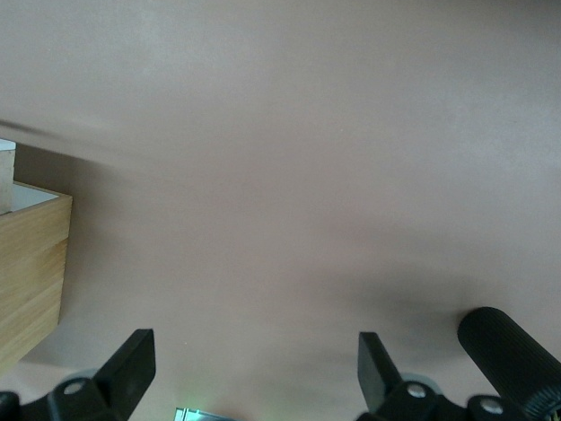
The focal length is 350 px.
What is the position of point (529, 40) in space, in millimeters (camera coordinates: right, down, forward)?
(353, -241, 489)

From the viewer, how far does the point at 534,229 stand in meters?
0.56

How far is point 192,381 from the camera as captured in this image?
656 millimetres

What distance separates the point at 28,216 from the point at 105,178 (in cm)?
12.2

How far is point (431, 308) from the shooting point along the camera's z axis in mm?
599

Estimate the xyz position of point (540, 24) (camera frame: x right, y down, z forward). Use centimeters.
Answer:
(36.5, -26.1, 48.4)

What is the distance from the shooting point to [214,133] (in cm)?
53.8

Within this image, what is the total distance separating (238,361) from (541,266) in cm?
55.2

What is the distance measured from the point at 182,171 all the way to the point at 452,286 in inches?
19.32

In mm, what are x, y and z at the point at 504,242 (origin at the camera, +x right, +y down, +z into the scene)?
(367, 53, 564)

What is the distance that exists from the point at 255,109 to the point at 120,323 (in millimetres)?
453

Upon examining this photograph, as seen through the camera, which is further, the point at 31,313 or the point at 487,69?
the point at 31,313

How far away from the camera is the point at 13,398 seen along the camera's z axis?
0.13m

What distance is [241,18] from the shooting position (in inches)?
19.49

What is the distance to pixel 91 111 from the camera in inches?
21.10

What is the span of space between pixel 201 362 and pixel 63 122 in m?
0.47

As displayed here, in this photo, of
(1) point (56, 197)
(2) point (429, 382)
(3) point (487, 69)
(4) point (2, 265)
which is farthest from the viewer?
(2) point (429, 382)

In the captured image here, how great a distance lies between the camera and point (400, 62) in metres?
0.50

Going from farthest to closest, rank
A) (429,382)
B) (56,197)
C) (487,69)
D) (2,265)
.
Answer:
(429,382) > (56,197) > (487,69) > (2,265)

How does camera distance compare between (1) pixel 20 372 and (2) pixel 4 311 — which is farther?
(1) pixel 20 372

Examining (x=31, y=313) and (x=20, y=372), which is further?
(x=20, y=372)

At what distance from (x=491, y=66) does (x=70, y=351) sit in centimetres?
86.2

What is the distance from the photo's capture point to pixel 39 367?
2.174 ft
